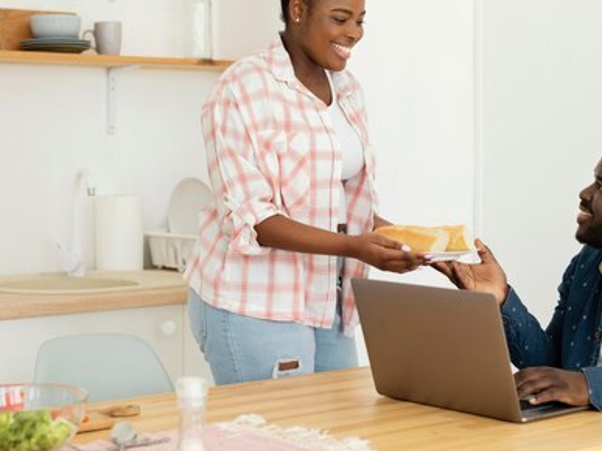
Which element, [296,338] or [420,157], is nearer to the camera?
[296,338]

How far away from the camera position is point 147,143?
422cm

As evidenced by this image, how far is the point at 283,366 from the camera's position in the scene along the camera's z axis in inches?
113

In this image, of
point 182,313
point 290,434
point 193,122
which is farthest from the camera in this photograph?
point 193,122

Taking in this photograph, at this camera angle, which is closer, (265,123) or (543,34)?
(265,123)

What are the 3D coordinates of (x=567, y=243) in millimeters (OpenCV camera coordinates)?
(804, 54, 4086)

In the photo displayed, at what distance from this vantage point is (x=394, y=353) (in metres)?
2.40

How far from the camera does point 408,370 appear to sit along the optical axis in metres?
2.39

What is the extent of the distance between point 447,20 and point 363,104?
1263 mm

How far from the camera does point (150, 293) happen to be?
3.57 meters

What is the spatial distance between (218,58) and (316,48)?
134 cm

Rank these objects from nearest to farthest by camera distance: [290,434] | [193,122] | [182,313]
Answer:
[290,434]
[182,313]
[193,122]

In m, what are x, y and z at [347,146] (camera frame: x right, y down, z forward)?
(0.10, -0.18, 3.04)

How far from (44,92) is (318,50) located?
132 centimetres

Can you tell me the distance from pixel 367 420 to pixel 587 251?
2.54ft

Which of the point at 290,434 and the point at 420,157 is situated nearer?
the point at 290,434

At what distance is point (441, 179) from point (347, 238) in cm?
163

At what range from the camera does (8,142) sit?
395cm

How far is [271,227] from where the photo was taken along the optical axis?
281 centimetres

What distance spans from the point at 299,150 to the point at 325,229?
0.60 ft

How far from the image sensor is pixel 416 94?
4.23 metres

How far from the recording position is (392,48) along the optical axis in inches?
163

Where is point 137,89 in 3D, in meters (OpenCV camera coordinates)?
(-0.51, -0.42, 4.19)
